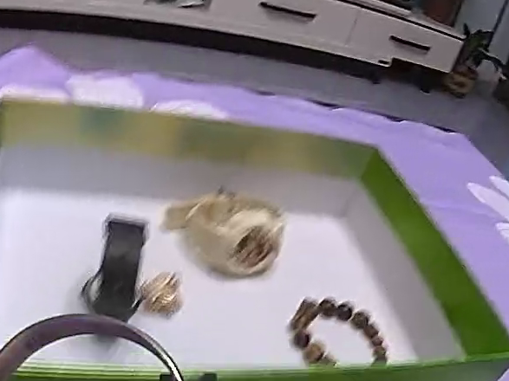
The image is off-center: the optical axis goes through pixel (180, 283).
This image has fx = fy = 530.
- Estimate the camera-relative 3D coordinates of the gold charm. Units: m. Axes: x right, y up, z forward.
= (-0.011, -0.023, 0.308)
